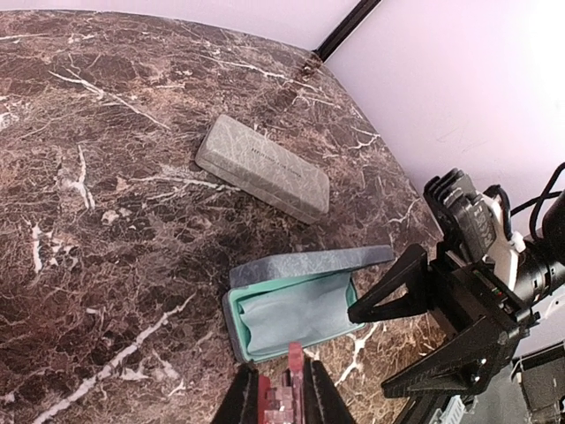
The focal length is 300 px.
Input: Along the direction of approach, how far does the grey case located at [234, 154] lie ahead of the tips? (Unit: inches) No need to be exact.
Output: approximately 9 inches
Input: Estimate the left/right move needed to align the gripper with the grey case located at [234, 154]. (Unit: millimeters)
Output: left: 46 millimeters
